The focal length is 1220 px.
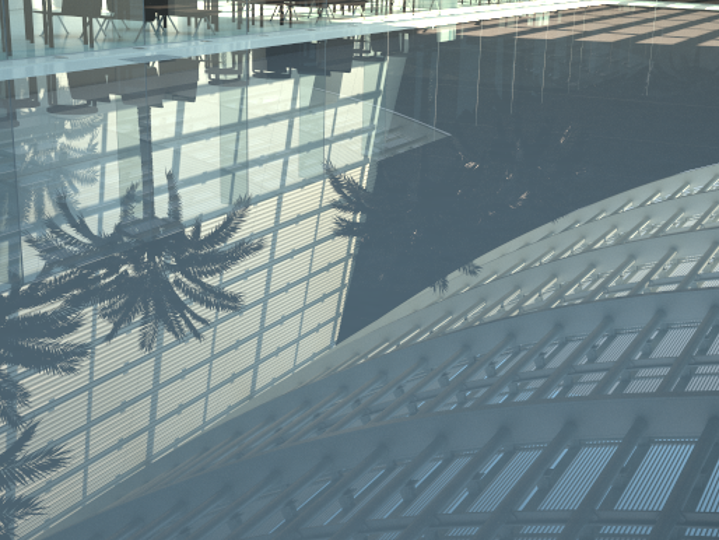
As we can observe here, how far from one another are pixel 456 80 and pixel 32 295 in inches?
391

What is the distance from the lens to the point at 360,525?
11.0 feet

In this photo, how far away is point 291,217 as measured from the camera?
7194mm

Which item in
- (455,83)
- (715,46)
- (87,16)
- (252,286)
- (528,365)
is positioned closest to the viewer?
(528,365)

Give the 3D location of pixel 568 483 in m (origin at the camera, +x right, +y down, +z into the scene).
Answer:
(0.64, 0.65, 3.67)

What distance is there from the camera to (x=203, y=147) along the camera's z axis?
9.49m

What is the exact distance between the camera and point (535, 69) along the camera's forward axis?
647 inches

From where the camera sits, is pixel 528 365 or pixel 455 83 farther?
pixel 455 83

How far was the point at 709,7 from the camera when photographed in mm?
36116

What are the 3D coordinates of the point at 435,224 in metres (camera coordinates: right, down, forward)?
(0.44, -0.26, 7.13)

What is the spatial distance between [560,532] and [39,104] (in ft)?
30.2

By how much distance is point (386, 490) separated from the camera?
11.8 ft

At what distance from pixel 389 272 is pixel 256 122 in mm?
5093

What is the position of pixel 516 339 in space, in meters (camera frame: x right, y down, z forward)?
(0.66, 0.29, 5.06)

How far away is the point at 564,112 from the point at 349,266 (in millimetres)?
6606

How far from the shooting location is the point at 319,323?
519 cm

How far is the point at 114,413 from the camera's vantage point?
4135 mm

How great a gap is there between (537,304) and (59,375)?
7.27 ft

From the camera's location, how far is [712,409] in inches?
170

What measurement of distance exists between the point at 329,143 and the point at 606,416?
19.5 feet

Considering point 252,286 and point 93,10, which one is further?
point 93,10

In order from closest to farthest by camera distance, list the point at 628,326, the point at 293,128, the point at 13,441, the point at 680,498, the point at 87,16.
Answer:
the point at 680,498
the point at 13,441
the point at 628,326
the point at 293,128
the point at 87,16

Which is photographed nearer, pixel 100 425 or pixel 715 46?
pixel 100 425
